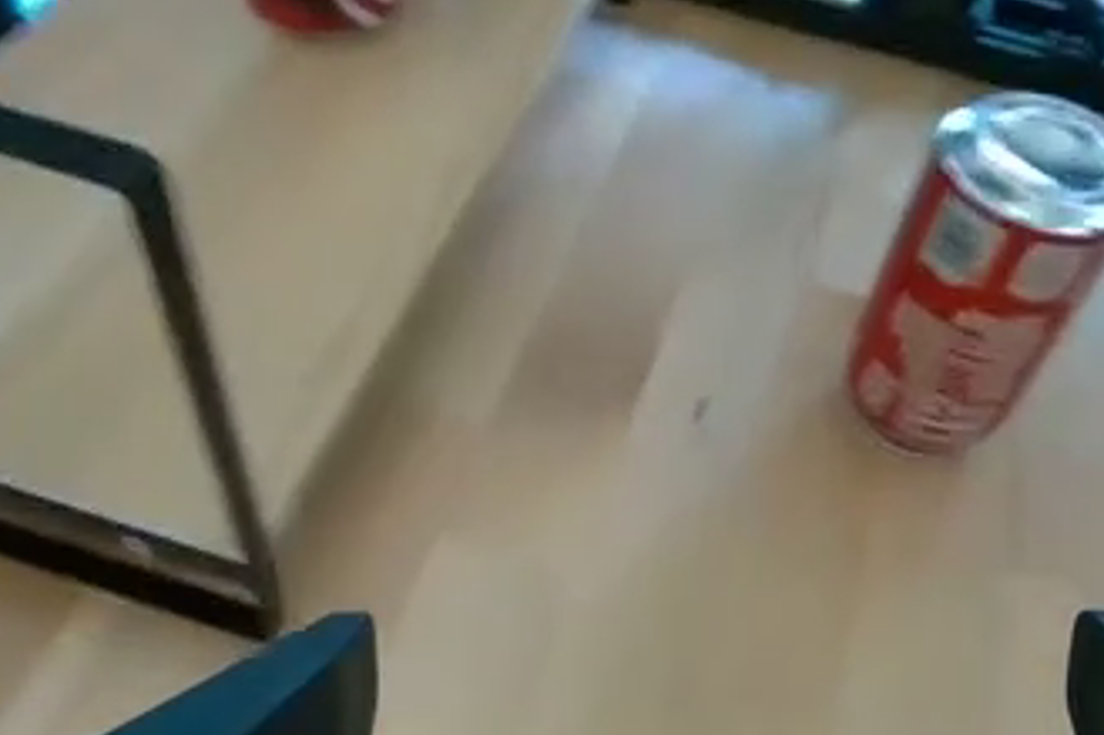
The longest visible dimension of the red can is 5 inches.
From the lens, the red can is about 13 inches away.
